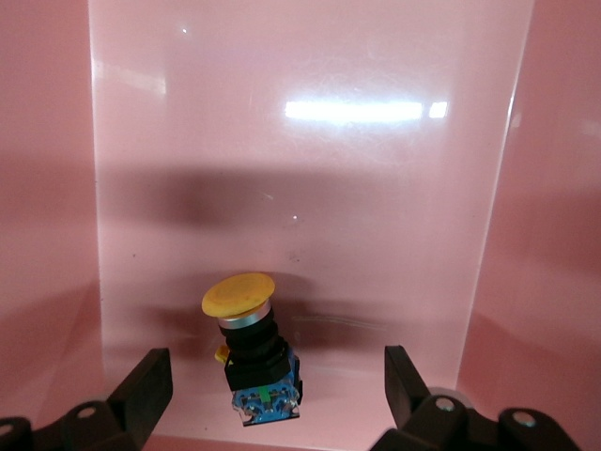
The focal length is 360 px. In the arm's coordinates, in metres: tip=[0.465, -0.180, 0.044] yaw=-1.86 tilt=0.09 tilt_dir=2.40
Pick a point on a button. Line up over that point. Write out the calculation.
Button: at (252, 350)
Spot straight below the gripper: (286, 311)
Gap right in the picture ≈ -0.017 m
Gap up in the picture ≈ -0.010 m
Picture right, in the arm's axes = (cos(yaw), sin(yaw)) = (cos(-1.86), sin(-1.86)) = (-0.285, -0.958)
Picture up, in the arm's axes = (-sin(yaw), cos(yaw)) = (0.958, -0.285)
Move = gap right × picture right + gap up × picture up = -0.017 × (-0.285, -0.958) + (-0.010) × (0.958, -0.285) = (-0.005, 0.019) m
Goal = tip + move = (0.465, -0.180) + (-0.005, 0.019) = (0.460, -0.161) m
Length of the move = √((-0.005)² + 0.019²) = 0.01965 m
Lined up before moving (within 0.02 m)? 0.01965 < 0.02, so yes
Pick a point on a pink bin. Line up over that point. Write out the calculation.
Pink bin: at (47, 188)
Spot straight below the gripper: (286, 311)
Gap right in the picture ≈ -0.109 m
Gap up in the picture ≈ 0.077 m
Picture right, in the arm's axes = (cos(yaw), sin(yaw)) = (cos(-1.86), sin(-1.86)) = (-0.285, -0.958)
Picture up, in the arm's axes = (-sin(yaw), cos(yaw)) = (0.958, -0.285)
Move = gap right × picture right + gap up × picture up = -0.109 × (-0.285, -0.958) + 0.077 × (0.958, -0.285) = (0.105, 0.082) m
Goal = tip + move = (0.465, -0.180) + (0.105, 0.082) = (0.570, -0.098) m
Length of the move = √(0.105² + 0.082²) = 0.133 m
Lined up before moving (within 0.02 m)? 0.133 ≥ 0.02, so no
